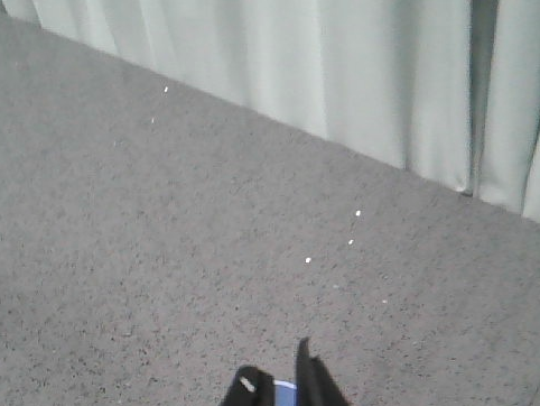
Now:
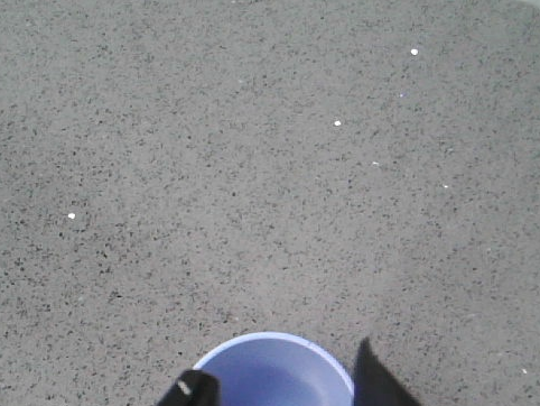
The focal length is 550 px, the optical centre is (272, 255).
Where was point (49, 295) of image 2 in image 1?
[105, 381]
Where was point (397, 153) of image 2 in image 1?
[349, 279]
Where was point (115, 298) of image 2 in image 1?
[153, 382]
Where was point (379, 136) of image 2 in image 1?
[337, 268]
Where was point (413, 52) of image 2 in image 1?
[357, 213]
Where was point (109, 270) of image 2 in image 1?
[148, 363]
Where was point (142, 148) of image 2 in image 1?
[170, 279]
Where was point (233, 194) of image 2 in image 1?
[236, 308]
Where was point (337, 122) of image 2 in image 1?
[307, 259]
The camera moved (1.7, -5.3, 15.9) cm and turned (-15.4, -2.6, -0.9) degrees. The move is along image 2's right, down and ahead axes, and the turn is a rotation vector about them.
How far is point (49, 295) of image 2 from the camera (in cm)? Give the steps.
In image 1: (105, 381)
Lens distortion: small
Without the rotation = (105, 381) rotated by (15.4, 2.6, 0.9) degrees = (135, 228)
Disparity in x = 135 - 49 = 86 px
Pixels from centre = 135 - 272 = -137 px
Depth = (focal length × move right - pixels from centre × move ahead) / disparity = (550 × 1.7 - (-137) × 15.9) / 86 = (935 - (-2178.3)) / 86 = 3113.3 / 86 = 36.2 cm
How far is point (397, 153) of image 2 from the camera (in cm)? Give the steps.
In image 1: (349, 279)
Lens distortion: small
Without the rotation = (349, 279) rotated by (15.4, 2.6, 0.9) degrees = (378, 130)
Disparity in y = 130 - 153 = -23 px
Pixels from centre = 130 - 255 = -125 px
Depth = (focal length × move down - pixels from centre × move ahead) / disparity = (550 × (-5.3) - (-125) × 15.9) / (-23) = (-2915 - (-1987.5)) / (-23) = -927.5 / (-23) = 40.3 cm
